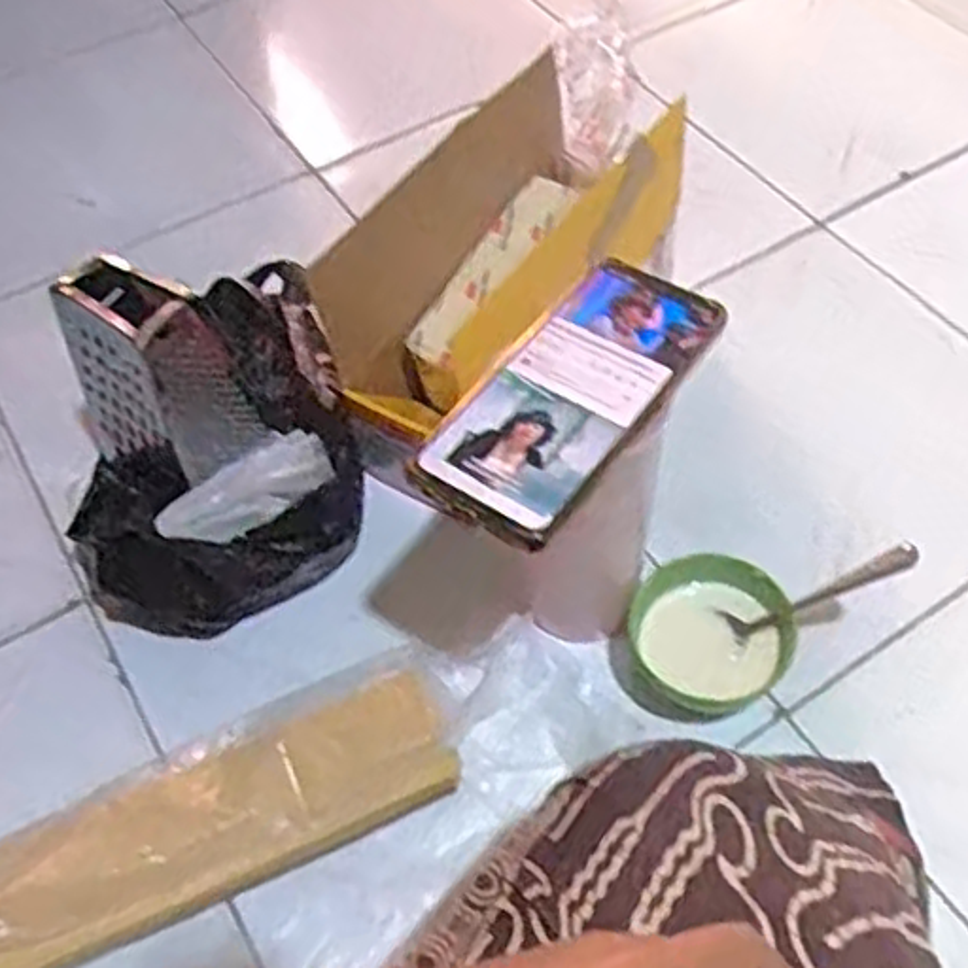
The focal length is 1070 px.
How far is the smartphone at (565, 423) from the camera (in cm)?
49.8
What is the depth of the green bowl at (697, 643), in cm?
61.9
